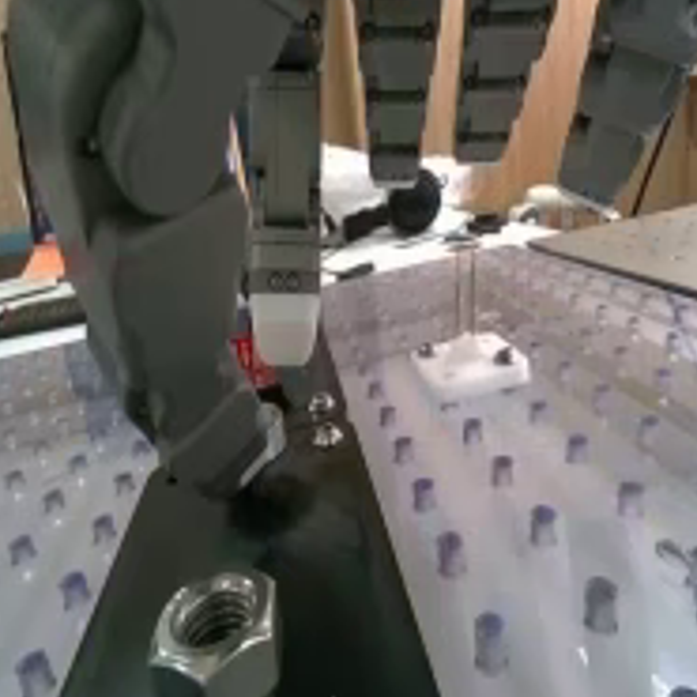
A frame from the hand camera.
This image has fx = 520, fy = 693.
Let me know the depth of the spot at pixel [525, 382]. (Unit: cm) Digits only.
19.7

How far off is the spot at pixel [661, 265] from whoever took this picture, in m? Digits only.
0.308

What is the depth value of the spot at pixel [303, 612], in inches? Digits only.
4.1

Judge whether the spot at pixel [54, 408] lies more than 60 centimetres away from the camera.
no

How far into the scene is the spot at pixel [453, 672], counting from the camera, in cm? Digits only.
9.7

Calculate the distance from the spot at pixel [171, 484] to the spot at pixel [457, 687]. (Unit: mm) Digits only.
104

